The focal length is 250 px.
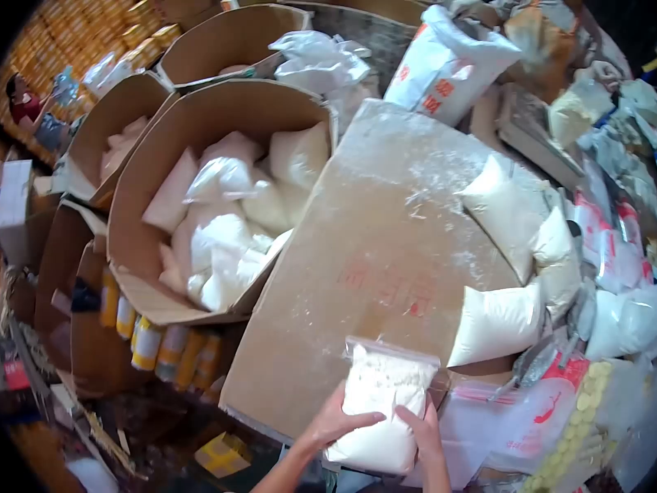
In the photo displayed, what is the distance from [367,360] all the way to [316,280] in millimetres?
198

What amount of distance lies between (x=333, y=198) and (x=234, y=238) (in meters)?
0.459

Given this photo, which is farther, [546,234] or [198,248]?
[198,248]

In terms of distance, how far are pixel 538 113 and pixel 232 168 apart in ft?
3.470

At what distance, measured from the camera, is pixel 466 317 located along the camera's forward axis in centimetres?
44.5

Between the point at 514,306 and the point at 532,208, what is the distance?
272 mm

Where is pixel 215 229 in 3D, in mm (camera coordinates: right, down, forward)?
(-403, -59, 841)

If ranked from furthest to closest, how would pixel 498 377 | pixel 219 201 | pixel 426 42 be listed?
pixel 219 201 → pixel 426 42 → pixel 498 377

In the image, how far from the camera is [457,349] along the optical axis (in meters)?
0.459

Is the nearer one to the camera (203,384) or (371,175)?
(371,175)

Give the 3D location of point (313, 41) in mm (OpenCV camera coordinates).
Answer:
(-69, -765, 715)

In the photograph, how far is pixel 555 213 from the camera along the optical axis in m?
0.469

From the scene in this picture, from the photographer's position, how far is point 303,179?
906 millimetres

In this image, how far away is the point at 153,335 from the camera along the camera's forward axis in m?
0.640

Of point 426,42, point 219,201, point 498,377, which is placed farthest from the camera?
point 219,201

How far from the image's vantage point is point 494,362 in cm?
45.2

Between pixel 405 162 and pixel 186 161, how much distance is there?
0.761 m

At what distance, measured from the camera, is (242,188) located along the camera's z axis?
814mm

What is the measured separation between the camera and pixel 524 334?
413 millimetres

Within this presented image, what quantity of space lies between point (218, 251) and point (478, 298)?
0.727m

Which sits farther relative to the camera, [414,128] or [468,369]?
[414,128]

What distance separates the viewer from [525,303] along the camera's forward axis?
17.10 inches

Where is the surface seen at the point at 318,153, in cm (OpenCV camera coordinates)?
(-3.4, -30.6, 79.2)
